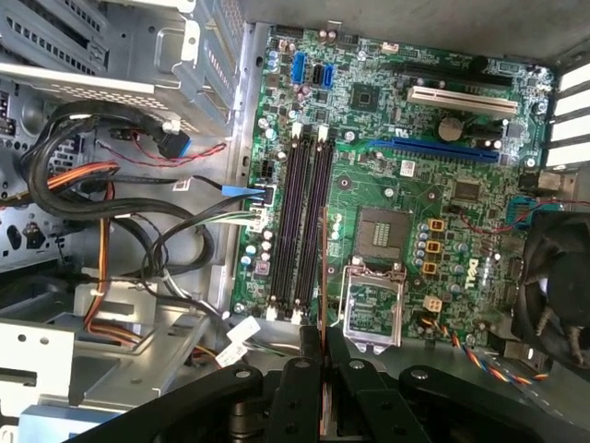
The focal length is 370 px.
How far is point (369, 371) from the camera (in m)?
0.112
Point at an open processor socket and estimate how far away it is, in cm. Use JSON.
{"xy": [372, 276], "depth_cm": 30.6}
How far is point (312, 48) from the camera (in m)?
0.298
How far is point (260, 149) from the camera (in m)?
0.304
